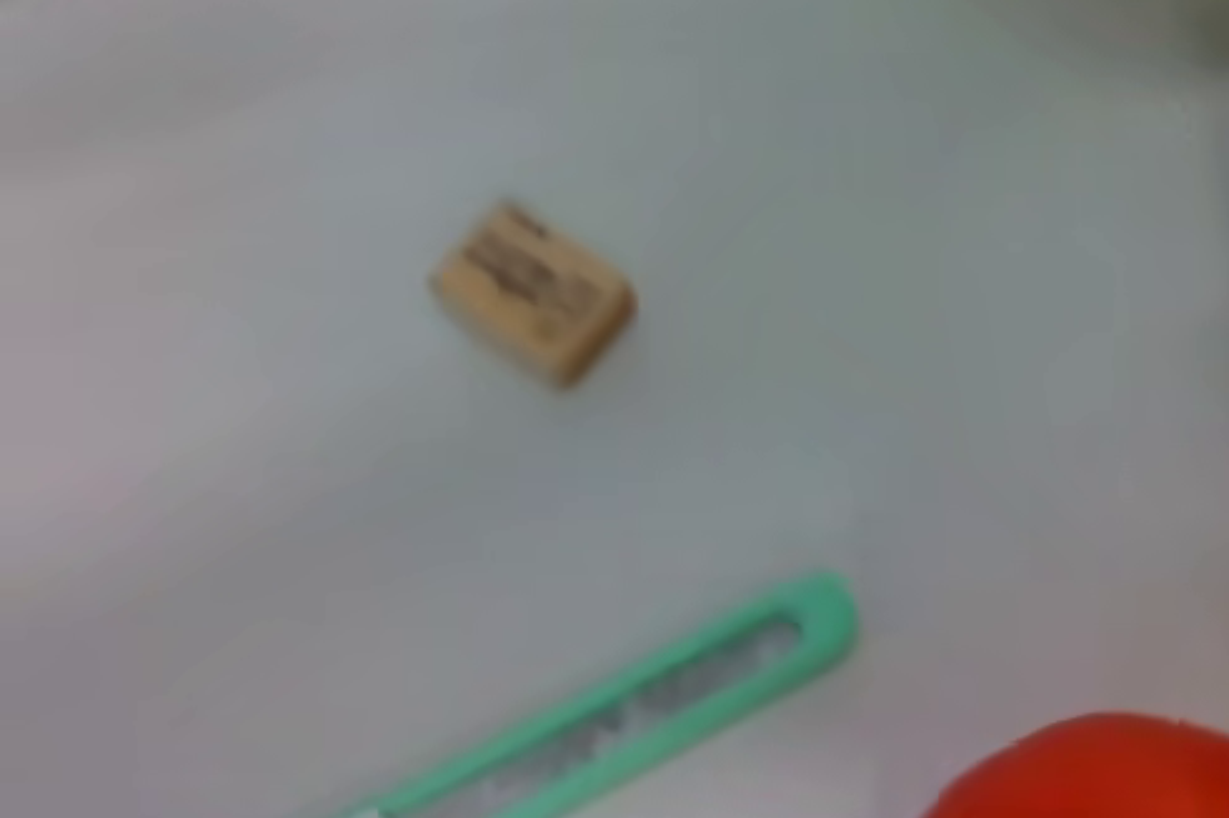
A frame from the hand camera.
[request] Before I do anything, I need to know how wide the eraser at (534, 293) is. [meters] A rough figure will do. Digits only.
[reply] 0.03
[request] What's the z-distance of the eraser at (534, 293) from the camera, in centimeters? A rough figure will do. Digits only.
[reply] 29
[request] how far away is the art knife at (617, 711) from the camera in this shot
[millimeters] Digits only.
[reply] 257
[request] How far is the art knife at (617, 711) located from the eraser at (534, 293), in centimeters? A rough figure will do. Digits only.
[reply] 8
